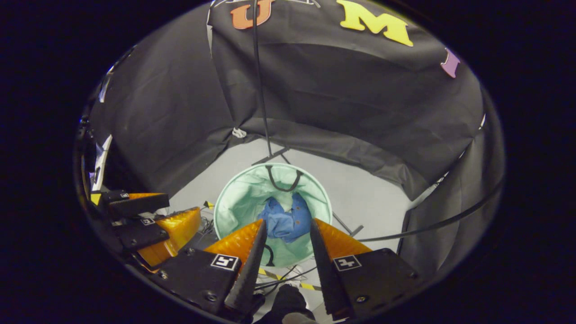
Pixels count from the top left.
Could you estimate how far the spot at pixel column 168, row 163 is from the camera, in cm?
Approximately 81.0 cm
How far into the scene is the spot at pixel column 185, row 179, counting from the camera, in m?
Approximately 0.923 m
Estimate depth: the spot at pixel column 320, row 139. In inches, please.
Approximately 36.9 in
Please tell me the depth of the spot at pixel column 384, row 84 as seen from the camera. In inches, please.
Approximately 18.5 in
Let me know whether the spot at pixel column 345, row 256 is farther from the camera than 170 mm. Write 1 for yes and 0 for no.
0
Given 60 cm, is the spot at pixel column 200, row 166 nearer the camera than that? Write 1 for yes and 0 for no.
0
